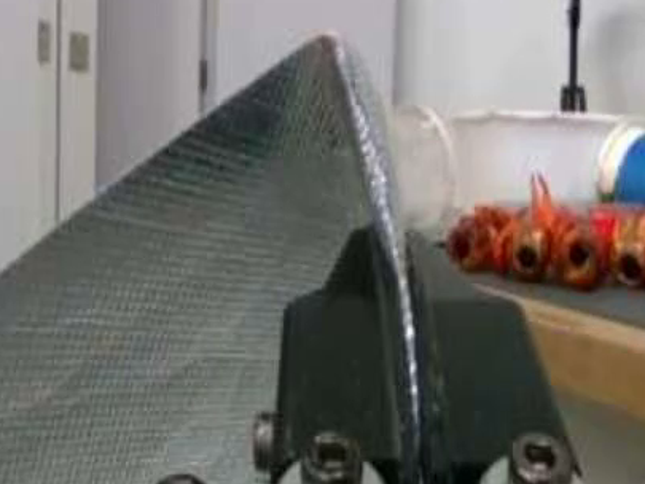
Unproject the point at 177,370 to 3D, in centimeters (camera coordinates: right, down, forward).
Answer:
(-3.3, 2.2, 17.6)

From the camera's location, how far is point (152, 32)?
4.717 feet

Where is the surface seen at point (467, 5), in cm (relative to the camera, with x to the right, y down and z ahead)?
(27.0, -32.9, 144.0)

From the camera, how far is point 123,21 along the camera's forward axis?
1.414m

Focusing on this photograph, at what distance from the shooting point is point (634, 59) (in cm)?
109.6

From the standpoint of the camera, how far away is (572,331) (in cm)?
33.7

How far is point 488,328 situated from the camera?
117 millimetres

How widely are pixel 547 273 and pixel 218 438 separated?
12.08 inches

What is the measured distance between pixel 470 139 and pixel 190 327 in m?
0.666

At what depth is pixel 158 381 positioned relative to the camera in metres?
0.176

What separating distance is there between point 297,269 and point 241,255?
0.50 inches

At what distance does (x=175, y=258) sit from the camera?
171mm

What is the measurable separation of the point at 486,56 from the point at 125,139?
2.175ft

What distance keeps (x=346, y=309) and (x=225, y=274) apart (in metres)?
0.060

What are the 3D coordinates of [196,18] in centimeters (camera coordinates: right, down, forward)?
(-23.7, -31.5, 146.1)

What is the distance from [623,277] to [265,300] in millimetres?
331

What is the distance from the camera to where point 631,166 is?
2.283ft

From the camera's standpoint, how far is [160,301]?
0.173 meters
